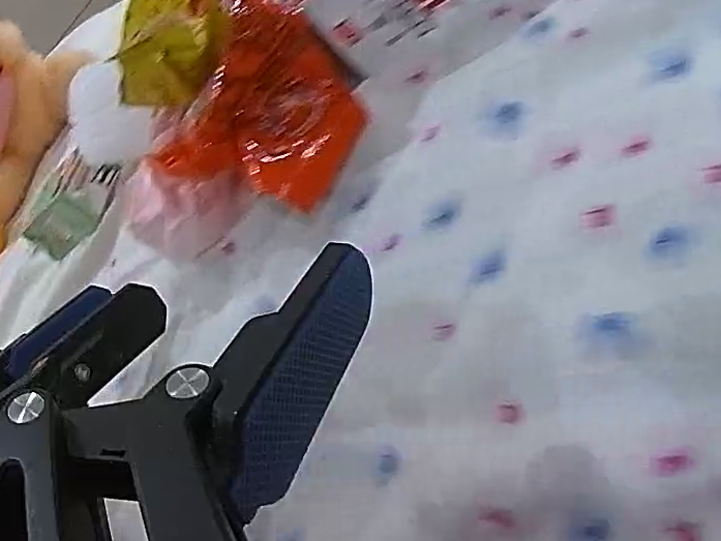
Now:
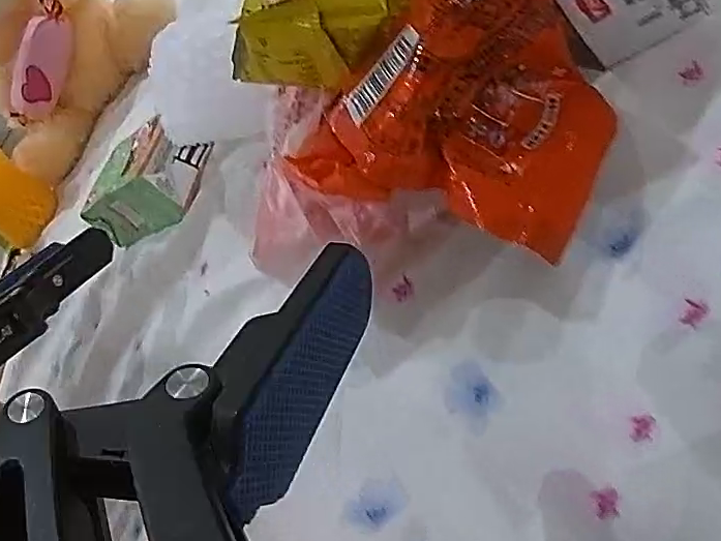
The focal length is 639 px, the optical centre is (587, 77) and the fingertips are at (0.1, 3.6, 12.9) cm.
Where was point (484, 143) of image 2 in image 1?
[269, 134]
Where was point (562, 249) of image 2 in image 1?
[321, 208]
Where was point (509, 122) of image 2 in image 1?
[288, 119]
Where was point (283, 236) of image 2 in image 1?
[145, 213]
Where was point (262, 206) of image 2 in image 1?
[134, 194]
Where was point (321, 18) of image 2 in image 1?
[165, 53]
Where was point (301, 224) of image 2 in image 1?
[158, 202]
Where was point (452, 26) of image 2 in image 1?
[240, 54]
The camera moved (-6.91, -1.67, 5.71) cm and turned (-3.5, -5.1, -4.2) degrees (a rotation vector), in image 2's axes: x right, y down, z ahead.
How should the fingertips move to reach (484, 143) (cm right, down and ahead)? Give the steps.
Match in image 1: (269, 134)
Lens distortion: too large to triangulate
Depth by eye ≈ 15.5 cm
Right of the camera = (x − centre x) × depth / focal length = (484 − 587) × 15.5 / 639 = -2.5 cm
Down from the camera = (y − centre y) × depth / focal length = (143 − 77) × 15.5 / 639 = 1.6 cm
From the fingertips = (right, down, depth) − fingertips = (-2.5, 1.6, 15.5) − (0.1, 3.6, 12.9) = (-2.6, -2.0, 2.6) cm
Between the fingers? no
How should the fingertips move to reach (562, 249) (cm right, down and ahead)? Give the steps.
Match in image 1: (321, 208)
Lens distortion: too large to triangulate
Depth by eye ≈ 14.5 cm
Right of the camera = (x − centre x) × depth / focal length = (562 − 587) × 14.5 / 639 = -0.6 cm
Down from the camera = (y − centre y) × depth / focal length = (249 − 77) × 14.5 / 639 = 3.9 cm
From the fingertips = (right, down, depth) − fingertips = (-0.6, 3.9, 14.5) − (0.1, 3.6, 12.9) = (-0.7, 0.3, 1.6) cm
Between the fingers? maybe
